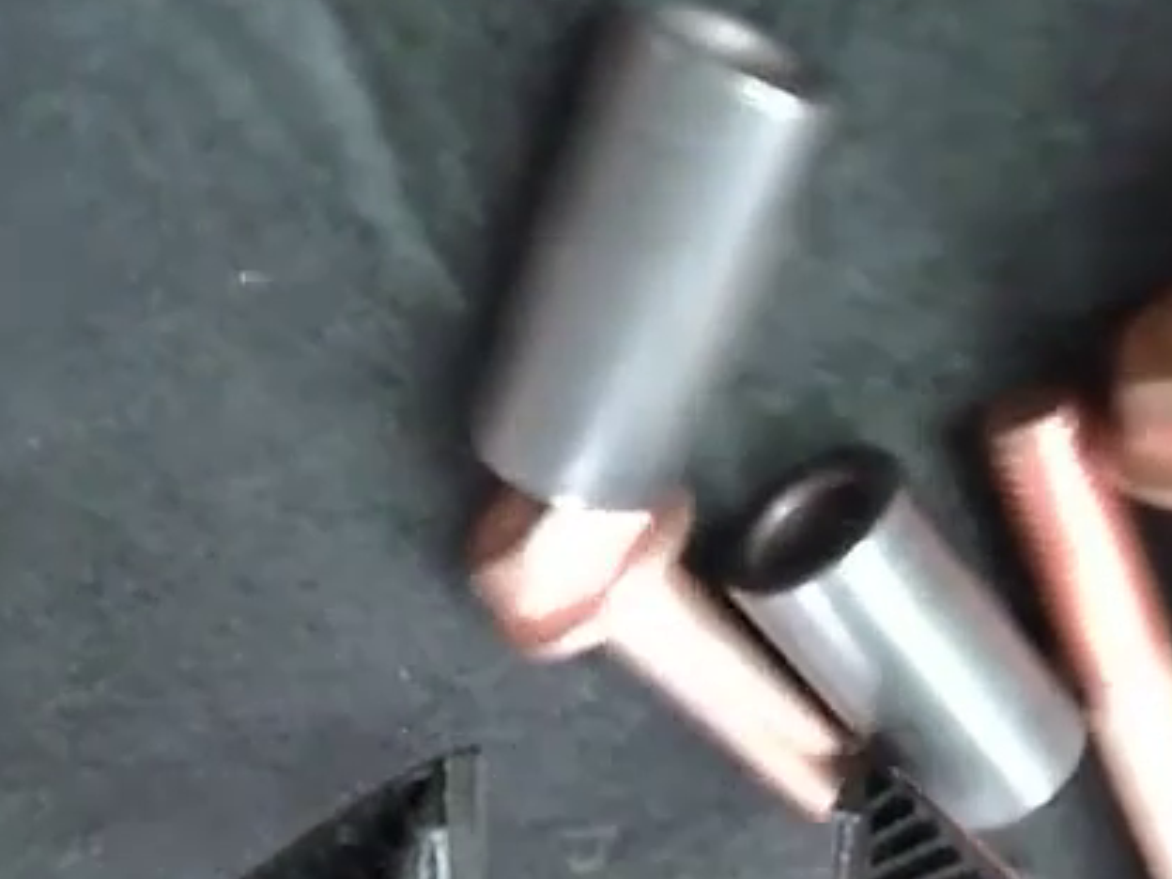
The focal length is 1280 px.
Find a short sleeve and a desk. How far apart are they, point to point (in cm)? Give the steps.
Short sleeve: pixel (902, 646), depth ~ 11.5 cm
Desk: pixel (74, 474), depth ~ 11.8 cm
Offset across the image ~ 7.7 cm
Depth offset = 11.8 - 11.5 = 0.3 cm
Distance = sqrt(offset across the image**2 + depth offset**2) = sqrt(7.7**2 + 0.3**2) = 7.7 cm
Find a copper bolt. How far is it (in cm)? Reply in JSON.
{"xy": [663, 629], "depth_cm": 11.8}
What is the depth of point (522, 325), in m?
0.102
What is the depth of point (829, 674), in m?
0.119
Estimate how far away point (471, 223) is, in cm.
10.4
